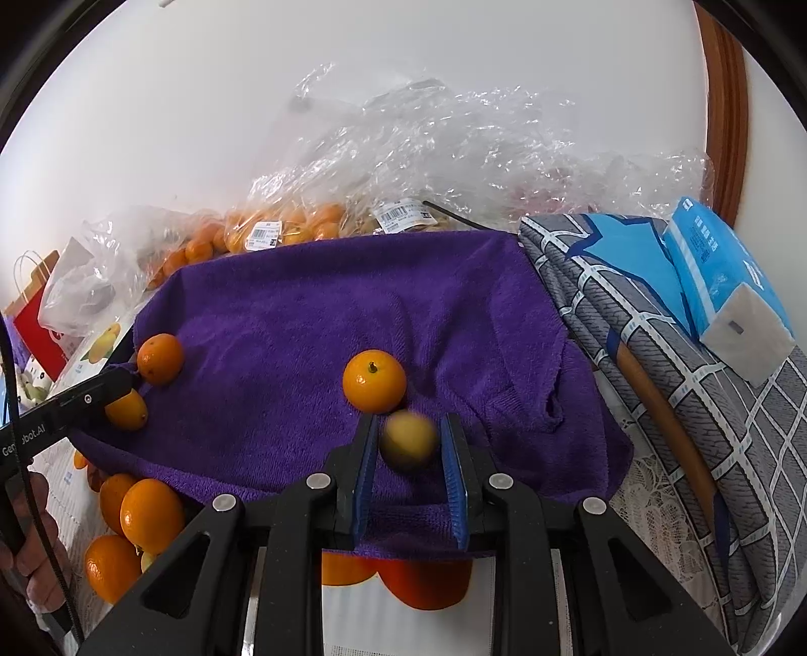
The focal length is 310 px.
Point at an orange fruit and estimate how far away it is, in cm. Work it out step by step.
Pixel: (373, 379)
Edge pixels: (342, 381), (406, 381)
Size in the image = 406 - 342 = 64 px
Real size ~ 3.1 cm
Distance from the camera = focal length * real size / size in the image = 310 * 3.1 / 64 = 15.0 cm
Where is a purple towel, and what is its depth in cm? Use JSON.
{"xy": [270, 326], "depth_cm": 22.0}
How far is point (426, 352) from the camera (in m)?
0.181
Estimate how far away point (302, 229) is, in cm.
29.2
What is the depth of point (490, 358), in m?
0.173
